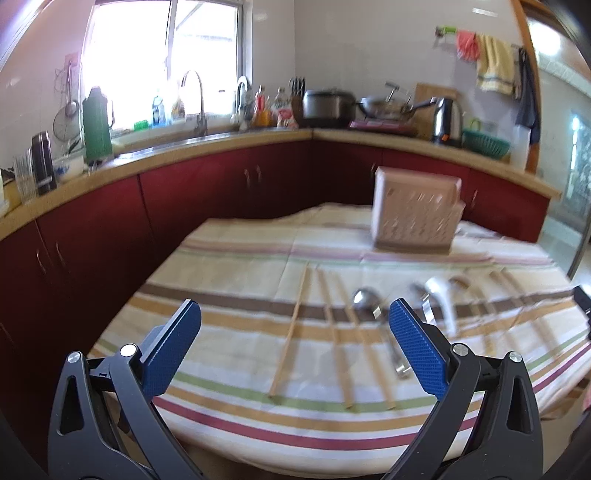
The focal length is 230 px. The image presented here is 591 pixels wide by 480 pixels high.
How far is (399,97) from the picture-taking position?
34.54 inches

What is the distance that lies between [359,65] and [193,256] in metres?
1.528

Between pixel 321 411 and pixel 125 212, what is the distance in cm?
61.9

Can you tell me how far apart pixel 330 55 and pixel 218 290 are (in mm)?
1700

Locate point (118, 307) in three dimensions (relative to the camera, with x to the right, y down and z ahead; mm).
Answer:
(-536, 209, 509)

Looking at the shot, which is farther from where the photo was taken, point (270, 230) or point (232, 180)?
point (232, 180)

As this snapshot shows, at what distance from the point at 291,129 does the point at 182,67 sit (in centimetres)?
81.4

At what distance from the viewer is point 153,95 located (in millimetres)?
816

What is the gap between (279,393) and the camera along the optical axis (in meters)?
0.190

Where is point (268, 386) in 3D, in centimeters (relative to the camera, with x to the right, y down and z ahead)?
(-2.8, 15.2, 19.6)

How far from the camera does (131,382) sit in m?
0.046

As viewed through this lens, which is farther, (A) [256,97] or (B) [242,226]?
(A) [256,97]

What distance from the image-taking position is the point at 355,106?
109.3cm

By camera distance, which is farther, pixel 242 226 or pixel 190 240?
pixel 242 226

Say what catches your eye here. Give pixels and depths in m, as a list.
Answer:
- white spoon (440,295): 0.282 m
- steel spoon (364,299): 0.298 m
- beige perforated utensil holder (416,212): 0.367 m
- striped tablecloth (236,295): 0.317 m
- worktop (222,140): 0.644 m

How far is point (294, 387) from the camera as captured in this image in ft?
0.643

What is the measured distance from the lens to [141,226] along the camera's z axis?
53.5cm

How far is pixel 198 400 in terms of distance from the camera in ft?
0.571
